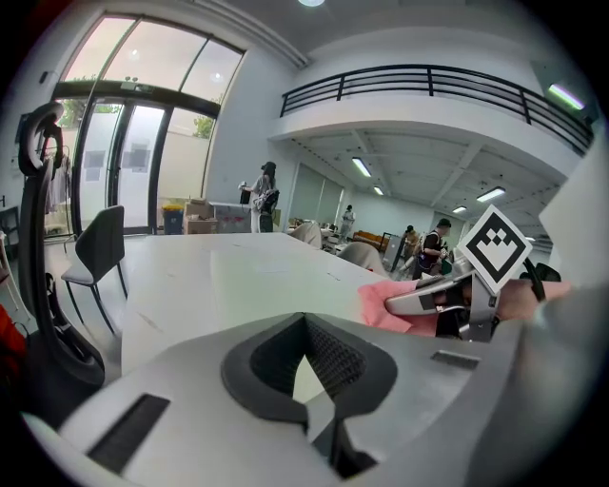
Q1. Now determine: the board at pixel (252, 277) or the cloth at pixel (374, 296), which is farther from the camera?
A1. The board.

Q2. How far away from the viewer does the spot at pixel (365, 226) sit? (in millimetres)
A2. 6105 mm.

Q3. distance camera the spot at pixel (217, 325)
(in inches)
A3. 7.6 in.

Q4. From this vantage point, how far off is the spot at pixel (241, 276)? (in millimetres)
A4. 351 mm.

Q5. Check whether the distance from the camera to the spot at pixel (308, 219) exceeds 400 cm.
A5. Yes.

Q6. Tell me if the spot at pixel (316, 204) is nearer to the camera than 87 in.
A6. No.

